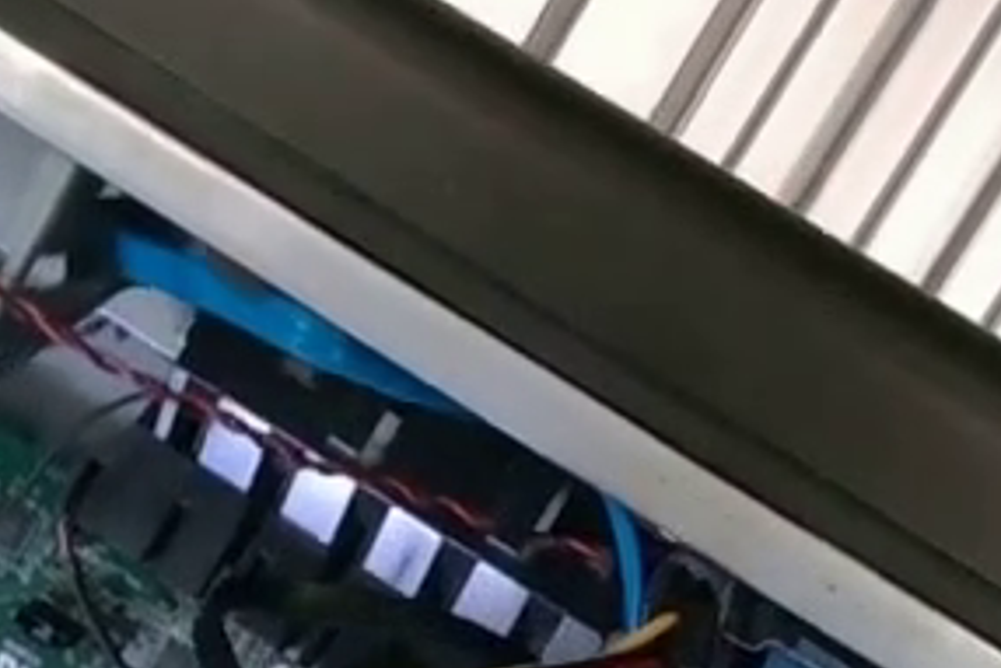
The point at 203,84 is 17.5 cm above the table.
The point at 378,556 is 10.1 cm above the table.
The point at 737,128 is 0.0 cm above the table.
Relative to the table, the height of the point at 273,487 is 9.9 cm.
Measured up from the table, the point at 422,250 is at 17.4 cm.
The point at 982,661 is 17.4 cm above the table.
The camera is 37.1 cm above the table.
